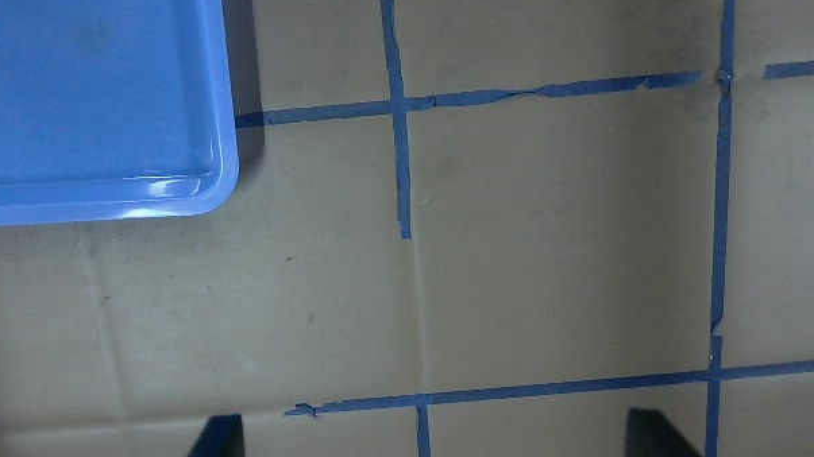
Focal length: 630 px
Question: Measure how far the blue tray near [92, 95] sits above or below the gripper's centerline in the wrist view.
A: 10.0 cm up B: 10.0 cm down
Answer: A

Question: What's the lateral misalignment of the blue tray relative to the jaws?
A: 22.5 cm to the right B: 22.5 cm to the left
Answer: B

Question: How far should I advance the hand so its fingertips are level with the blue tray?
A: 14.6 cm B: 10.0 cm C: 30.8 cm D: 21.2 cm
Answer: C

